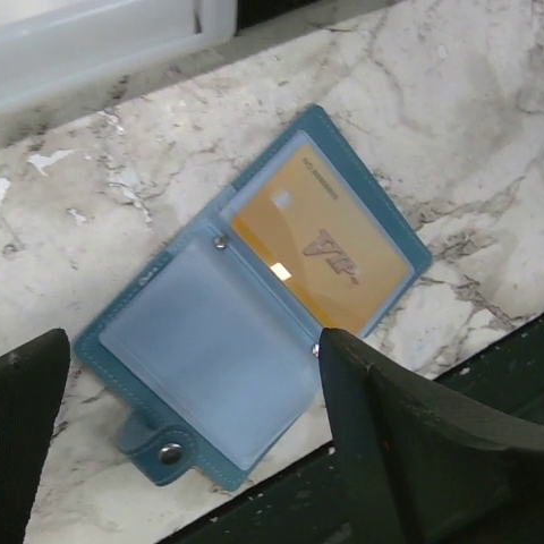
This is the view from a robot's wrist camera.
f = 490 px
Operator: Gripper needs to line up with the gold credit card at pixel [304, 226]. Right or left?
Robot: right
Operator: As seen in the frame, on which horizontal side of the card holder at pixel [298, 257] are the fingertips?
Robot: left
